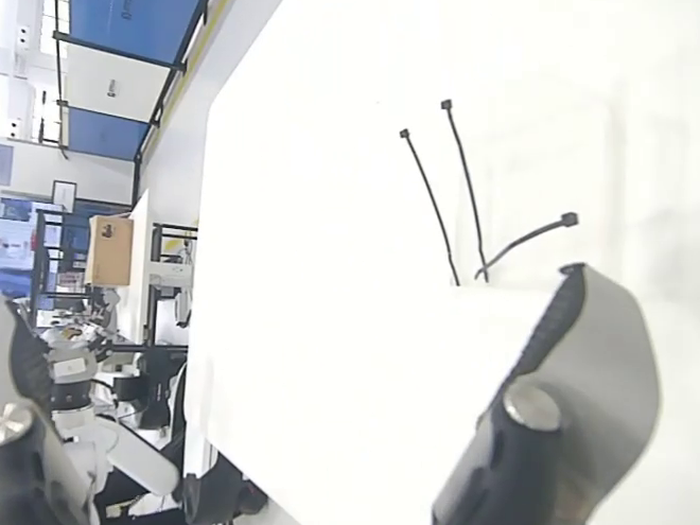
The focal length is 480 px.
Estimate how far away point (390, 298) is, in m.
0.359
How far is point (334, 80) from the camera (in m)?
0.466
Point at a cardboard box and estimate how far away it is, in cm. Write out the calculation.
Position in the image: (109, 235)
Edges: (107, 285), (112, 218)
Apparent span = √((112 - 107)² + (285 - 218)²) = 67 px
Physical span ≈ 30.5 cm
Depth = focal length × physical span / apparent span = 480 × 30.5 / 67 = 218.5 cm
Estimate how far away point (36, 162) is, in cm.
458.0
